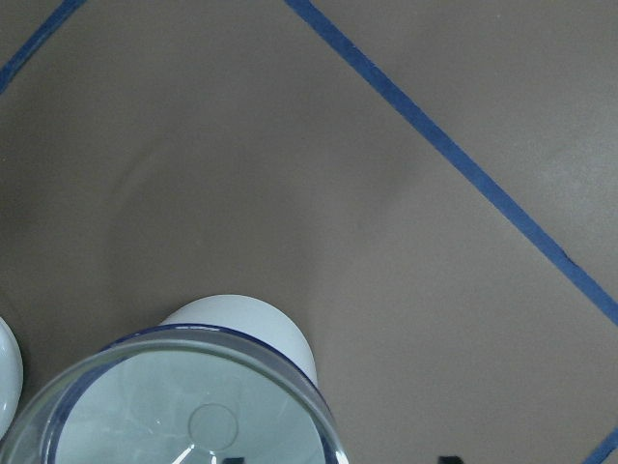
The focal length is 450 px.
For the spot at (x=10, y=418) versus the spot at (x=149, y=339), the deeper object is the spot at (x=10, y=418).
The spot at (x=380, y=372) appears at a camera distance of 255mm.
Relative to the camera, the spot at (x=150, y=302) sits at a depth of 251mm.
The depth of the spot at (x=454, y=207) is 252mm.
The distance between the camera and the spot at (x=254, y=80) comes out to 246mm.
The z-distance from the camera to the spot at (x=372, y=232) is 252mm.
